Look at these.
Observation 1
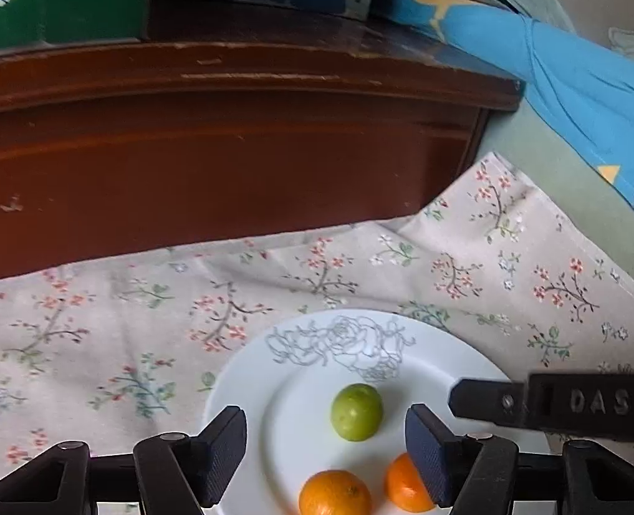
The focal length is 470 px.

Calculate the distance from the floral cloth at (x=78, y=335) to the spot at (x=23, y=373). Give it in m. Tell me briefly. Best guess: 0.046 meters.
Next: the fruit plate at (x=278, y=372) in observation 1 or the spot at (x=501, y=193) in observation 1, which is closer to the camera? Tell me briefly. The fruit plate at (x=278, y=372) in observation 1 is closer to the camera.
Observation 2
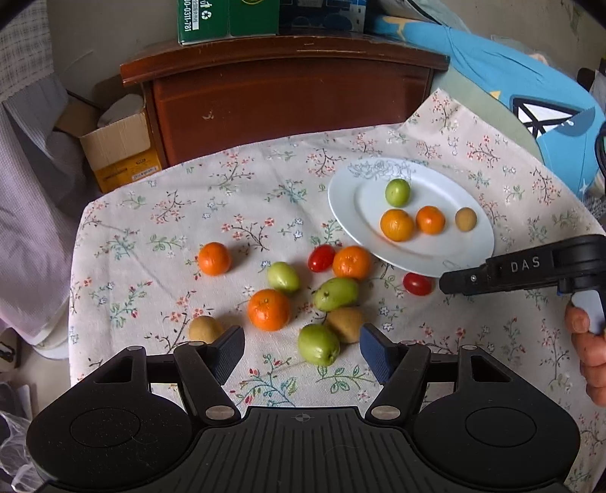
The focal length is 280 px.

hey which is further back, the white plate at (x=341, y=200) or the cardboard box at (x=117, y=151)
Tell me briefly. Farther: the cardboard box
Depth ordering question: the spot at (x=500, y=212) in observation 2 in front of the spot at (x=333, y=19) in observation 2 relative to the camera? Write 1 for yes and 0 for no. 1
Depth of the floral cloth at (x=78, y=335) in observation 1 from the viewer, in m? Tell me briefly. Somewhere near 0.271 meters.
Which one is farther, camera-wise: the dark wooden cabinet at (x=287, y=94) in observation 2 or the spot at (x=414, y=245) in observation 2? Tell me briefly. The dark wooden cabinet at (x=287, y=94) in observation 2 sits farther back.
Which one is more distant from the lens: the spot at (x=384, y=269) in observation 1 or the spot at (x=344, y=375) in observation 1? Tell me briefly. My answer is the spot at (x=384, y=269) in observation 1.
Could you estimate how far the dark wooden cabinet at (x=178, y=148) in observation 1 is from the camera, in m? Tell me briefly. Depth: 0.290 meters.
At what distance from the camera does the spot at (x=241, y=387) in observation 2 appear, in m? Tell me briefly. Estimated at 0.185 meters.
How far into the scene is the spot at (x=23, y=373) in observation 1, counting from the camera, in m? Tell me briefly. Approximately 0.238 meters.
